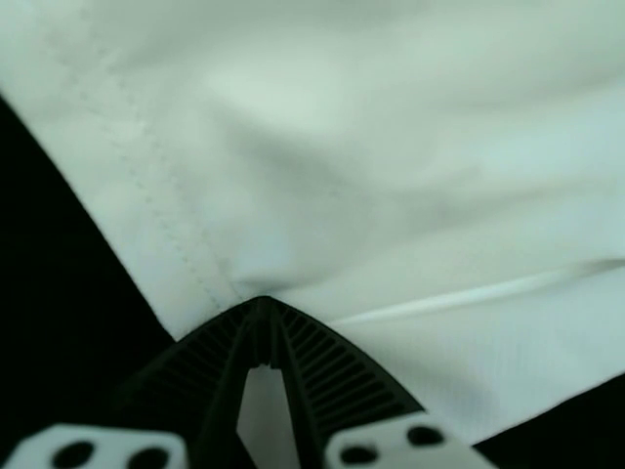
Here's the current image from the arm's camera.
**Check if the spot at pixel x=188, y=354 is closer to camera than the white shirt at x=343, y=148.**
yes

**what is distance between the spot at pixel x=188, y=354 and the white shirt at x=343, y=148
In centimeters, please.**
about 7 cm

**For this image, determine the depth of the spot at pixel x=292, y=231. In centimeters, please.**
about 14 cm

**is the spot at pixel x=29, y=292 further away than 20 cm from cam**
no

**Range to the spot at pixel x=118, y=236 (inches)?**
about 5 in

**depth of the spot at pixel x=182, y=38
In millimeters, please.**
about 124 mm

